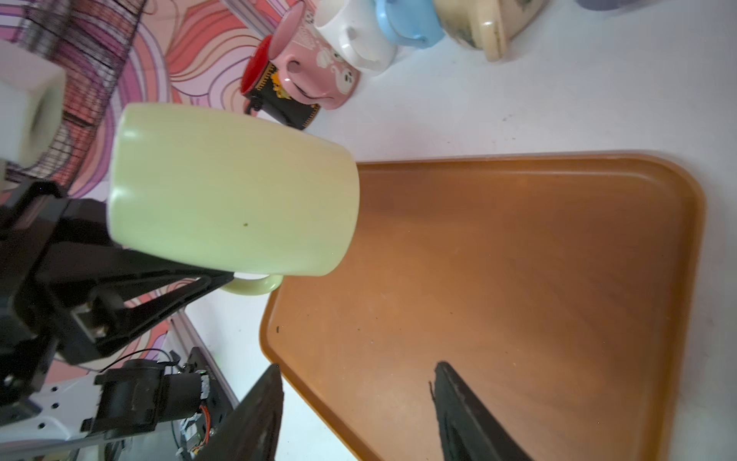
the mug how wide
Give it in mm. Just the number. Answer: 75
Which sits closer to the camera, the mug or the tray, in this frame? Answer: mug
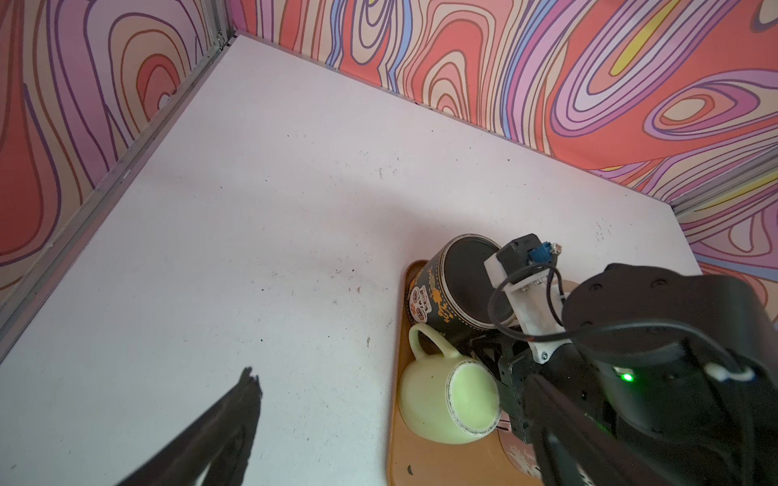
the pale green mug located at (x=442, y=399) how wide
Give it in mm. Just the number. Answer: 109
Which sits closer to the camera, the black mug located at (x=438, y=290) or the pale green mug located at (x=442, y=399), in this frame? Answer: pale green mug
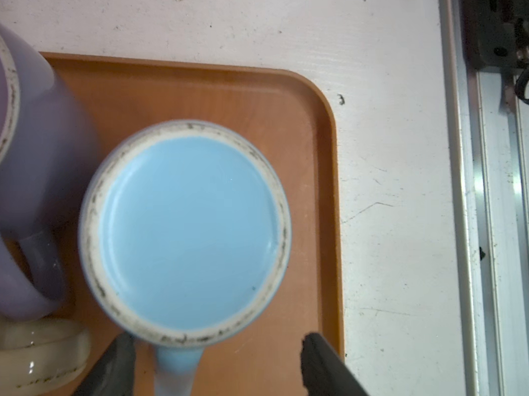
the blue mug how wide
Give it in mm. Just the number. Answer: 57
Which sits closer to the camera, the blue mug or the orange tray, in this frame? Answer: blue mug
